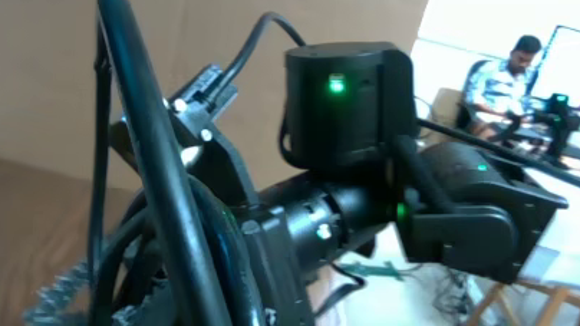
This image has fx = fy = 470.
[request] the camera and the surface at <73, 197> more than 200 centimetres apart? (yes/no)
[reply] No.
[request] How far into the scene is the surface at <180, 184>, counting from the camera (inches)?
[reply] I'd say 2.9 inches.
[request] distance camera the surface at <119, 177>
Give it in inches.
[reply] 36.0 inches or so.
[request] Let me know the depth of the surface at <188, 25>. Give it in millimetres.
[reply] 818 millimetres.
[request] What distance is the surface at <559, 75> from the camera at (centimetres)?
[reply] About 247.8 centimetres.
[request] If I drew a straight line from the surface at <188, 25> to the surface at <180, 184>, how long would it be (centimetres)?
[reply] ~80.3 centimetres
